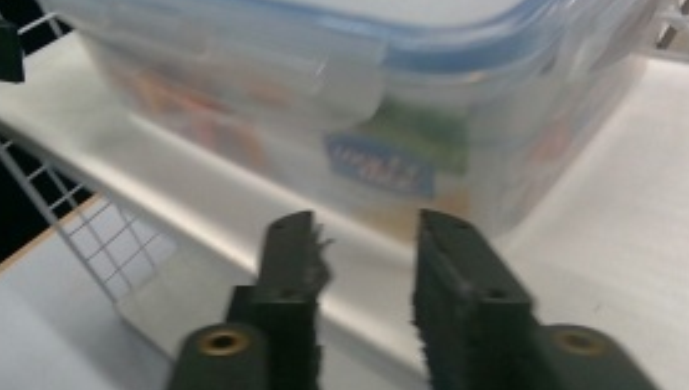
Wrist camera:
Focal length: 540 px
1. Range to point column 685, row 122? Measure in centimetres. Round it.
approximately 17 cm
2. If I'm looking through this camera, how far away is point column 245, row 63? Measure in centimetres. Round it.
approximately 14 cm
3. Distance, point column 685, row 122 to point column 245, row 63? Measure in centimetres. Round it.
approximately 14 cm
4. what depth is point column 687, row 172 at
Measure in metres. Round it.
approximately 0.16 m
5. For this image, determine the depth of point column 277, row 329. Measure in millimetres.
approximately 77 mm
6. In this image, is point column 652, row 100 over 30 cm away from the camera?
no
